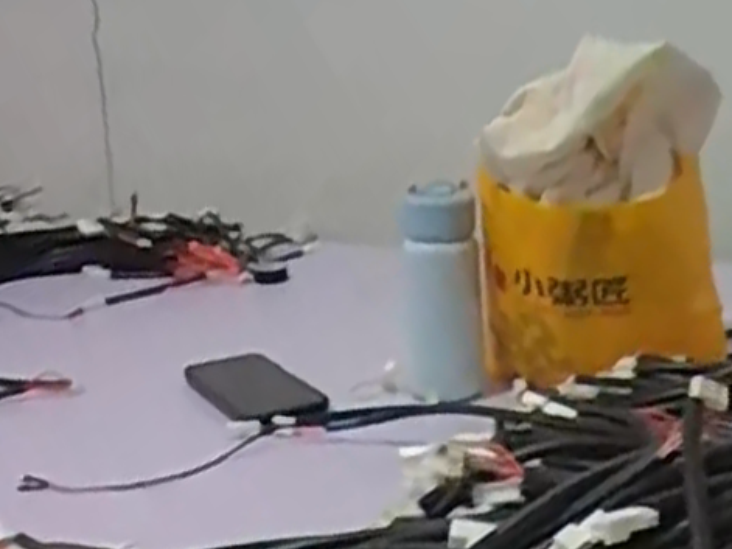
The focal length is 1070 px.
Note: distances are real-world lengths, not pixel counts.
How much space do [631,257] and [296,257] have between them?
64.6 cm

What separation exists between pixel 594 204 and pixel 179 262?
641 mm

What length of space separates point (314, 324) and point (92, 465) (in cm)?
35.3

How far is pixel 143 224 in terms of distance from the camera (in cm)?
131.8

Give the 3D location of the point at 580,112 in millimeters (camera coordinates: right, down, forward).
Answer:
(154, -116, 772)

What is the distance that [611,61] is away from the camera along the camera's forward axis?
78.6 cm

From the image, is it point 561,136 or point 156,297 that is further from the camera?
point 156,297

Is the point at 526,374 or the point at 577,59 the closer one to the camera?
the point at 577,59

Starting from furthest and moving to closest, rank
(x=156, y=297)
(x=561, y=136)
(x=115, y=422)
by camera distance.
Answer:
(x=156, y=297), (x=115, y=422), (x=561, y=136)

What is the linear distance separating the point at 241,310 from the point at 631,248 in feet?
1.875

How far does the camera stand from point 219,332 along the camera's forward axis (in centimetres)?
120.0

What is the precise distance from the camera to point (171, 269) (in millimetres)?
1269

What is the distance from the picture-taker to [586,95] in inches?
30.81

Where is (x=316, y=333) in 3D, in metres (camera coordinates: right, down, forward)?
(-0.059, 0.070, 1.279)

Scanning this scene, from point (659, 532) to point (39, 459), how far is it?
683mm

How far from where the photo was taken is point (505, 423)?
0.752 m

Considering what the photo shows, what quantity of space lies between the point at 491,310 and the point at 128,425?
0.372 m

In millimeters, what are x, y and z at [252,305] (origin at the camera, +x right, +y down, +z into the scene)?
(-132, 36, 1248)

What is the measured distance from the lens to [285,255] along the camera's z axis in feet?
4.479

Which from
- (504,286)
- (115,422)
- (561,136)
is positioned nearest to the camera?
(561,136)

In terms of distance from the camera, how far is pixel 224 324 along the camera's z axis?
1.211 meters

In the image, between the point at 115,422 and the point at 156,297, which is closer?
the point at 115,422

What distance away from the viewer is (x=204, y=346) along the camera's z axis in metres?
1.188
